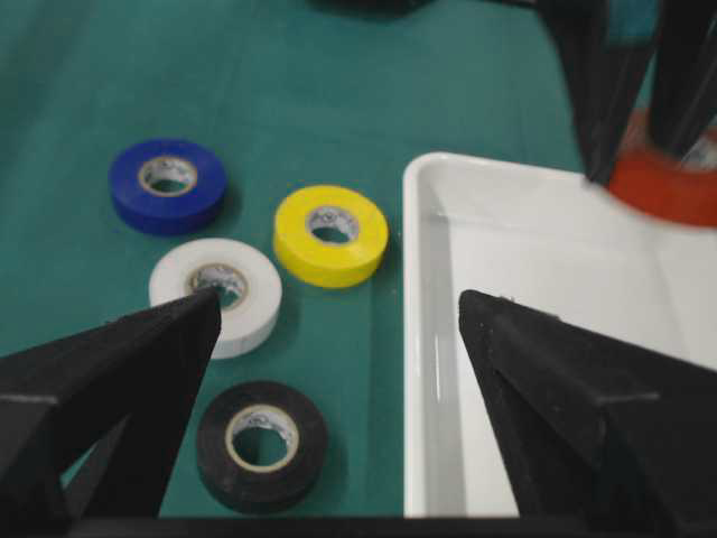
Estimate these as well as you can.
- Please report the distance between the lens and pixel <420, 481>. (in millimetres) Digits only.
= 340
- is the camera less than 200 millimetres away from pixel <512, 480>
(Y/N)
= Y.
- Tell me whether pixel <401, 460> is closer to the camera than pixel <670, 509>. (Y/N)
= N.
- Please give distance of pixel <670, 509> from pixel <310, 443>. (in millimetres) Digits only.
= 297
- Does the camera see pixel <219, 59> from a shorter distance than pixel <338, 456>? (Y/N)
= N.
